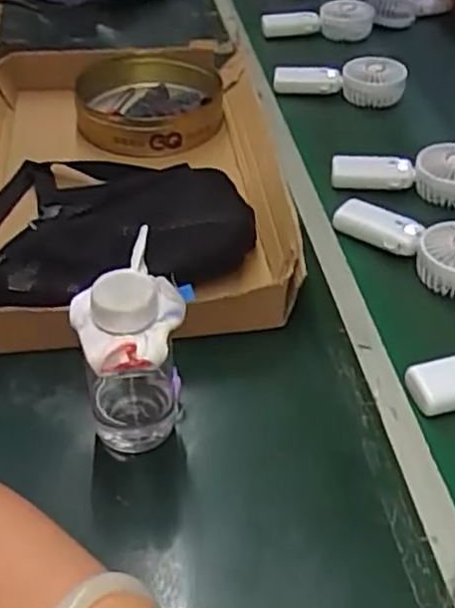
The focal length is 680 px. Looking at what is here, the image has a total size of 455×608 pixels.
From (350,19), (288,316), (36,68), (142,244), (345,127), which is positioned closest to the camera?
(142,244)

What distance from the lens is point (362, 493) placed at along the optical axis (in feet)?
1.640

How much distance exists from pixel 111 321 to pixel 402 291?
0.369m

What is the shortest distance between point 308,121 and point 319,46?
212mm

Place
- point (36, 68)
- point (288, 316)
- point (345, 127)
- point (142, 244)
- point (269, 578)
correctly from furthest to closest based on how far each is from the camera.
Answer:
point (345, 127) > point (36, 68) > point (288, 316) > point (142, 244) > point (269, 578)

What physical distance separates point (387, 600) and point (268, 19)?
2.944 feet

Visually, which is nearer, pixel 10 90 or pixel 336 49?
pixel 10 90

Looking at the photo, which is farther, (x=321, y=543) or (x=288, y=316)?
(x=288, y=316)

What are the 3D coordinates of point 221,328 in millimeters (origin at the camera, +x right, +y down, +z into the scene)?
(-6, 22, 599)

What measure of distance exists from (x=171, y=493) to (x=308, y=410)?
5.13 inches

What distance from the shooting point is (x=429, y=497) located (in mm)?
513

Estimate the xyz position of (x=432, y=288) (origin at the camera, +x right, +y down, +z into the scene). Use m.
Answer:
(0.205, -0.015, 0.688)

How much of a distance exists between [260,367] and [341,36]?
0.725 metres

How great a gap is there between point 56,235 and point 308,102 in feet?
1.572

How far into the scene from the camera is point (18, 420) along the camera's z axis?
54.4 cm

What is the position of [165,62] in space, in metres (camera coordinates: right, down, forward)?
(-0.082, -0.316, 0.896)

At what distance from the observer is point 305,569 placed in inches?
18.11

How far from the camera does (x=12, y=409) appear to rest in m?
0.548

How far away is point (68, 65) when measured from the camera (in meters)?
0.867

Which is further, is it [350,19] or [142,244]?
[350,19]

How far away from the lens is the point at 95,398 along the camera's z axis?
0.504 meters

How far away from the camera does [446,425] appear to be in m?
0.568

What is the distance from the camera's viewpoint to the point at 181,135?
792 mm
